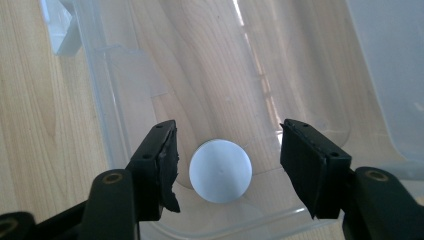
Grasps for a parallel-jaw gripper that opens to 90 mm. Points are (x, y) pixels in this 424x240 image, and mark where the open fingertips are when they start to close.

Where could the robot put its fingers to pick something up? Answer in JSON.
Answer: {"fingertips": [[183, 191], [249, 143]]}

